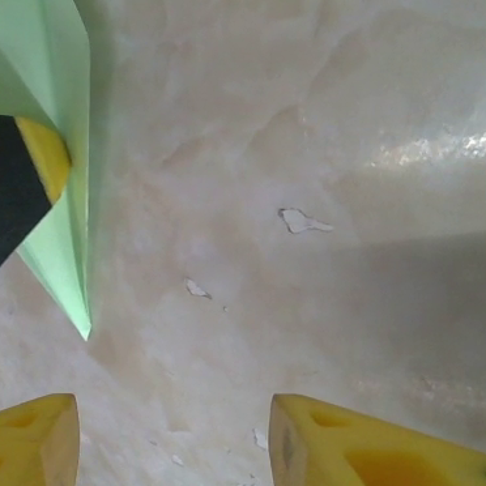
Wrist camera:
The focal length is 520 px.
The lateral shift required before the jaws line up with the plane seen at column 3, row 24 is 7cm to the left.
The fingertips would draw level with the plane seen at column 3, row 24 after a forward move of 15cm.
